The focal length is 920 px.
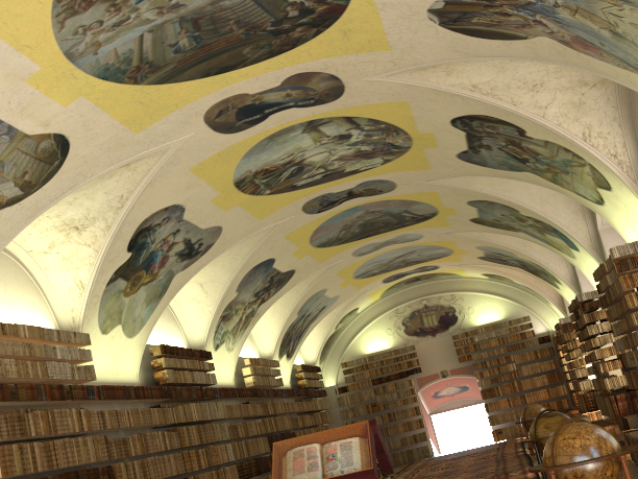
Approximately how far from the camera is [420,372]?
40889mm

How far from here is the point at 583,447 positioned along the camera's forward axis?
10786 mm

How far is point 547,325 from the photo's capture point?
41.0m

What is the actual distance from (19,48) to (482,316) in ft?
108

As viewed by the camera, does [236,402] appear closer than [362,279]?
Yes

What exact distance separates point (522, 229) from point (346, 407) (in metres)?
17.7

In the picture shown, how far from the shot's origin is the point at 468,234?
101 feet

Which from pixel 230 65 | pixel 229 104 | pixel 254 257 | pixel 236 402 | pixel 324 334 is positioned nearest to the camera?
pixel 230 65

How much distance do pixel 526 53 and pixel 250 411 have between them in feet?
55.8

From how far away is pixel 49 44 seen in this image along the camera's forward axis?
36.8 feet

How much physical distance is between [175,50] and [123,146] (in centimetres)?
262

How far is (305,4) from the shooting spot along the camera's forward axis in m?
12.3

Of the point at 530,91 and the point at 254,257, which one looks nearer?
the point at 530,91

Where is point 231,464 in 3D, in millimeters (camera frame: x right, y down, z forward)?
(-2336, 6032, 24698)

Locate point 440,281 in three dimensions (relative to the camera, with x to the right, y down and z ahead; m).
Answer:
(5.44, 1.88, 42.17)

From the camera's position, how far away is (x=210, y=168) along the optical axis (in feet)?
57.9

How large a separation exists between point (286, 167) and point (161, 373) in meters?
5.84

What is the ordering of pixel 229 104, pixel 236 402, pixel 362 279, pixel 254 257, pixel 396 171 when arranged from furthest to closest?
1. pixel 362 279
2. pixel 236 402
3. pixel 254 257
4. pixel 396 171
5. pixel 229 104

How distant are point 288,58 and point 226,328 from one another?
14.0 meters

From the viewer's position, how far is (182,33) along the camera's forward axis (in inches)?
487

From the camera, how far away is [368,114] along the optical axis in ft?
56.6

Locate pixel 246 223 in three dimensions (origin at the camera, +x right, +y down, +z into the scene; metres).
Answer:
(-1.73, -0.37, 21.94)

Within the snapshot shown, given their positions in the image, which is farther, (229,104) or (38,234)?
(38,234)
